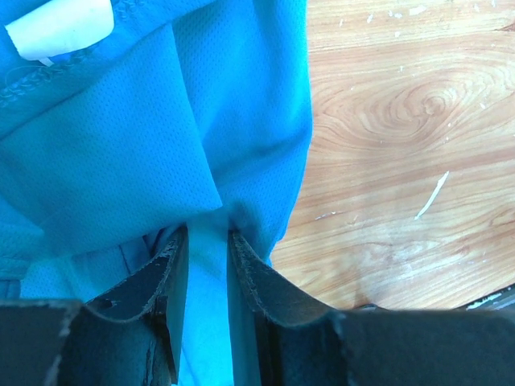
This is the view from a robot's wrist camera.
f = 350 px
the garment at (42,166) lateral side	left
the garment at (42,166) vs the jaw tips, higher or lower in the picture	higher
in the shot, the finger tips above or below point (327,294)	above
